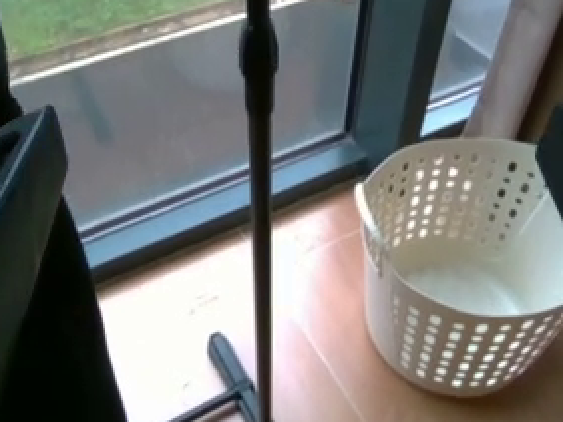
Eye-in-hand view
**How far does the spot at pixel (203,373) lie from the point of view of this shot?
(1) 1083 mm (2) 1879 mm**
1

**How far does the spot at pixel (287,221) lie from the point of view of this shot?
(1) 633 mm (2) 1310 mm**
2

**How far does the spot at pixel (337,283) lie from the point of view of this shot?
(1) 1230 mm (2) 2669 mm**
1

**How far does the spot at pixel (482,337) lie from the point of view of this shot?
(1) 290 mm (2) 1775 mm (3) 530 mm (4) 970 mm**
4

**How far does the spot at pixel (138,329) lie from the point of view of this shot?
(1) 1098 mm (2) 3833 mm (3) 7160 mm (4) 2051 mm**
1

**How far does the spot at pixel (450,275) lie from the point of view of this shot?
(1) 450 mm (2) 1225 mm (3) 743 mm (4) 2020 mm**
2

